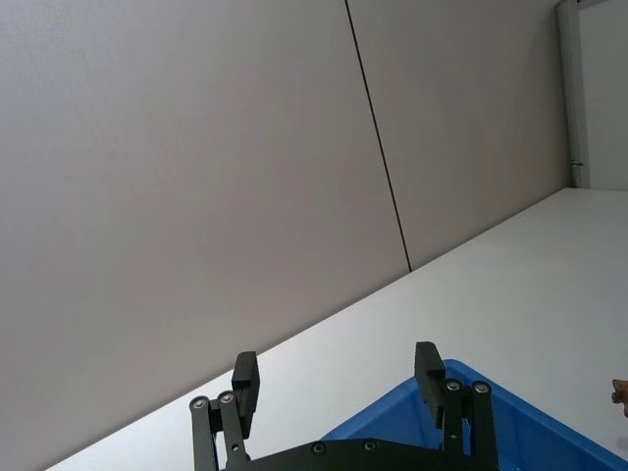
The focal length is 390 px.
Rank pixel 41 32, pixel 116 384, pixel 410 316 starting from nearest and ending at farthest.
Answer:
1. pixel 41 32
2. pixel 116 384
3. pixel 410 316

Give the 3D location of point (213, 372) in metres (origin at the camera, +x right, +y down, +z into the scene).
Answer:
(-0.136, 0.189, 0.512)

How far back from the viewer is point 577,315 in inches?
17.71

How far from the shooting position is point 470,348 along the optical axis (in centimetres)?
44.7

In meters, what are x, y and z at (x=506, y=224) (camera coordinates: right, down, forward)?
(0.359, -0.010, 0.723)

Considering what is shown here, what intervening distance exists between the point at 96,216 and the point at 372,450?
1.333ft

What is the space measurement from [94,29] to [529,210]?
2.496 feet

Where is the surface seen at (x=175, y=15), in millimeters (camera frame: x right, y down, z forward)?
(-161, -246, 439)

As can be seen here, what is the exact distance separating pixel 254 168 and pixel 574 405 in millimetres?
421

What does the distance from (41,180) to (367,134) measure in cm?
41.1

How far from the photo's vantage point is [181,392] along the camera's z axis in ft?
1.62

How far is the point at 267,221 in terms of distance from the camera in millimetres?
517

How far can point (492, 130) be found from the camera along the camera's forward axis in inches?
26.82

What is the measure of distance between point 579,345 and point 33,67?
24.94 inches

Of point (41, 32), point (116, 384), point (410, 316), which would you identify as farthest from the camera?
point (410, 316)

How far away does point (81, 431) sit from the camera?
1.457ft

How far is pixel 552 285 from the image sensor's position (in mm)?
519

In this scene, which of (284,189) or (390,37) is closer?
(284,189)

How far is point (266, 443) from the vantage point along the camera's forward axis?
1.295ft

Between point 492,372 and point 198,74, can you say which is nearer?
point 492,372

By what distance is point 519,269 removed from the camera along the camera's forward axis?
0.58 metres

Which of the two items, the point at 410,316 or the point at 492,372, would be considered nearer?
the point at 492,372

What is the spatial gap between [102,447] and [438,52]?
0.71 metres
